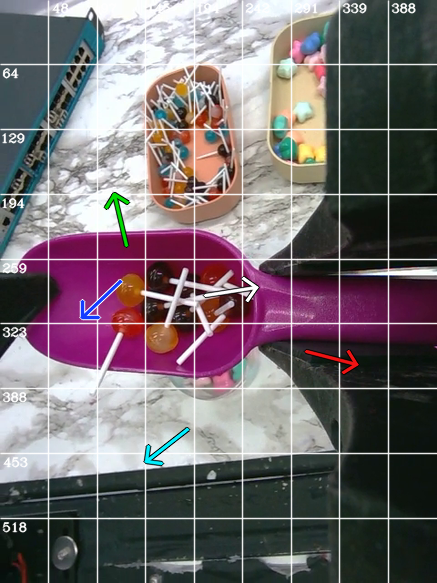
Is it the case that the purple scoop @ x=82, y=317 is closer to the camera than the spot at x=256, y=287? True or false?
false

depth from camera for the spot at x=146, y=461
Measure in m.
0.370 m

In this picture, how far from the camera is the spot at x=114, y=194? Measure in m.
0.464 m

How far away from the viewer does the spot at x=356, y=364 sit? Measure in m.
0.080 m

